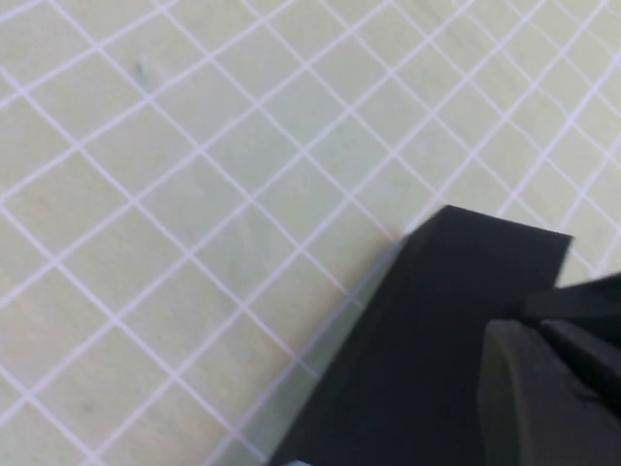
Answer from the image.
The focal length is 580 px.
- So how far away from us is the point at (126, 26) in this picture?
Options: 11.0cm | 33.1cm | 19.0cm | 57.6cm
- 33.1cm
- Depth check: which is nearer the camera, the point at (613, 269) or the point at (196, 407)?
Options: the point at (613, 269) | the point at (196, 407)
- the point at (196, 407)
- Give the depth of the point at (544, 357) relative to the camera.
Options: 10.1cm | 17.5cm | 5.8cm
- 10.1cm
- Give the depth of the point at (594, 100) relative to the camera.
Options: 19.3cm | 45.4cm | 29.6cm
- 45.4cm
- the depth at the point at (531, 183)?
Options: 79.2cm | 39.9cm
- 39.9cm
